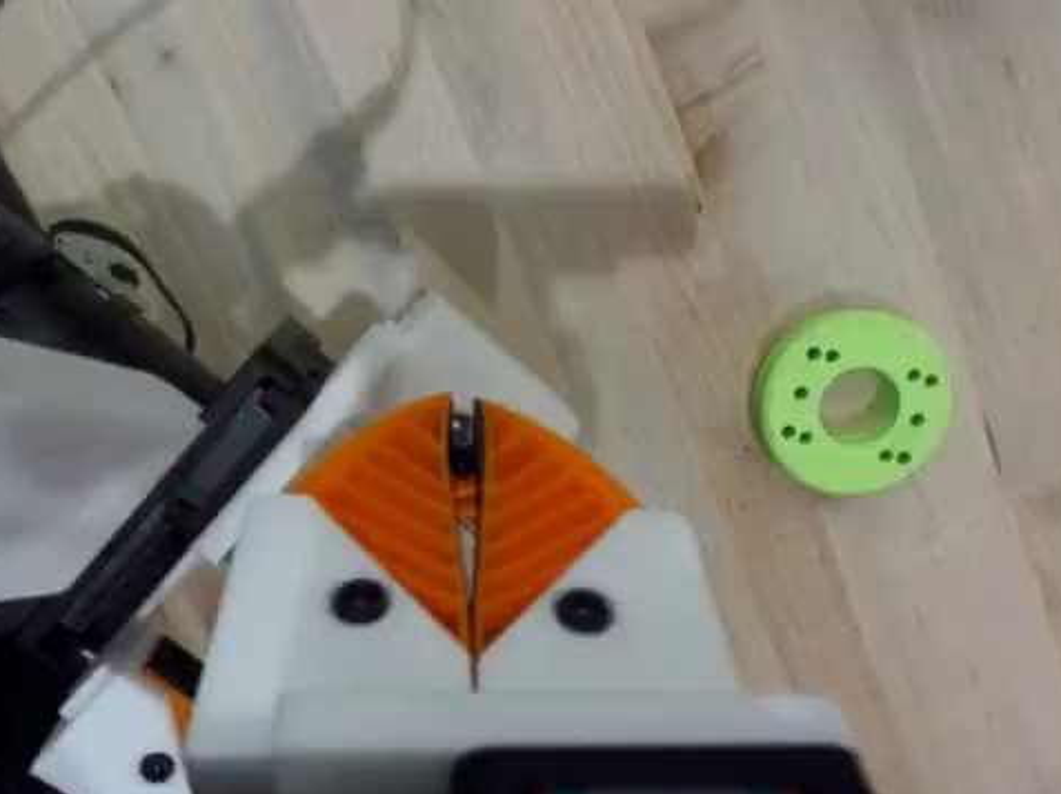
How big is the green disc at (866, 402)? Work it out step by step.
Real size ≈ 9.1 cm
Edges: (755, 402), (950, 402)
Size in pixels = 950 − 755 = 195 px
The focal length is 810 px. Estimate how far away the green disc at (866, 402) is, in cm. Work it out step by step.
Distance from the camera = focal length × real size / size in pixels = 810 × 9.1 / 195 = 37.8 cm
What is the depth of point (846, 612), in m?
0.422
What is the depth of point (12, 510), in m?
0.160
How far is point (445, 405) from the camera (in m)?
0.189
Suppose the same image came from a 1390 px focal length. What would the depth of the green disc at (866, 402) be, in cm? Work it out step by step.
Distance from the camera = focal length × real size / size in pixels = 1390 × 9.1 / 195 = 64.9 cm
